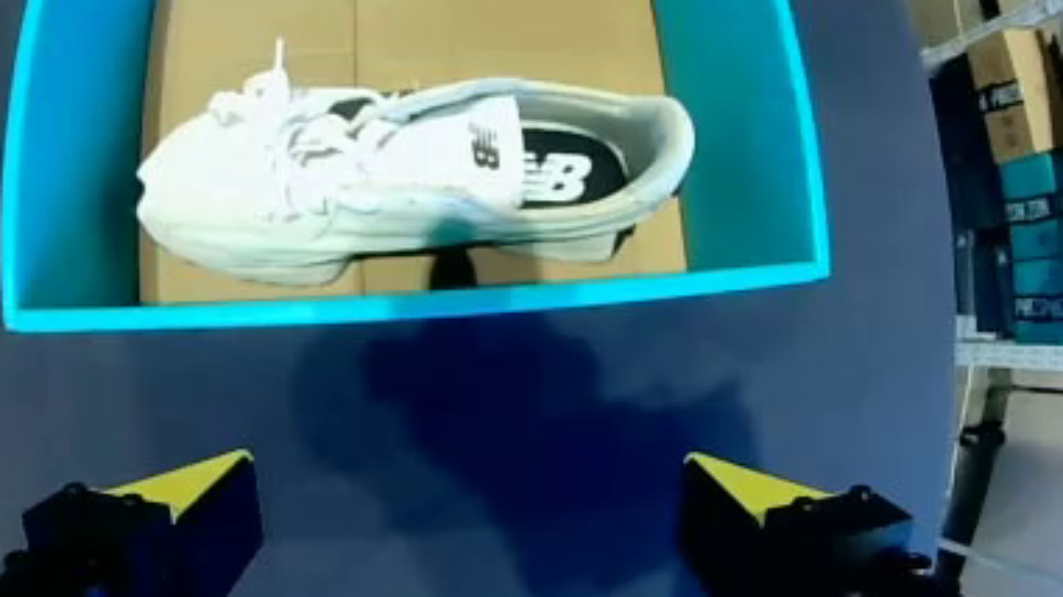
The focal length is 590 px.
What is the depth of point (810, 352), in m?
0.39
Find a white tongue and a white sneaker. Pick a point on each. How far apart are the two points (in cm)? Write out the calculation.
White tongue: at (467, 149), depth ≈ 25.6 cm
White sneaker: at (280, 185), depth ≈ 26.1 cm
Offset in the image plane ≈ 8.8 cm
Depth offset = 26.1 - 25.6 = 0.5 cm
Straight-line distance = sqrt(offset in the image plane^2 + depth offset^2) = sqrt(8.8^2 + 0.5^2) = 8.8 cm
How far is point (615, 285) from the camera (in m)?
0.22
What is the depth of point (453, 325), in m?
0.35
